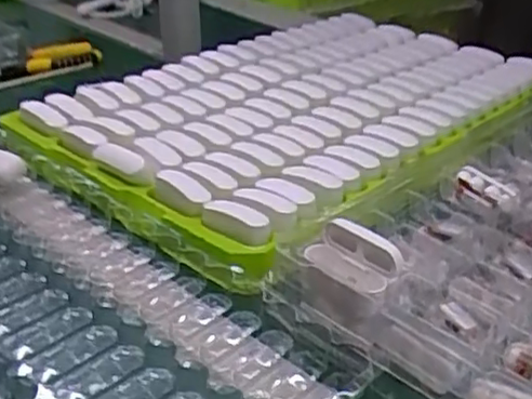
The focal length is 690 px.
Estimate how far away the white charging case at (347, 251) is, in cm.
46.8
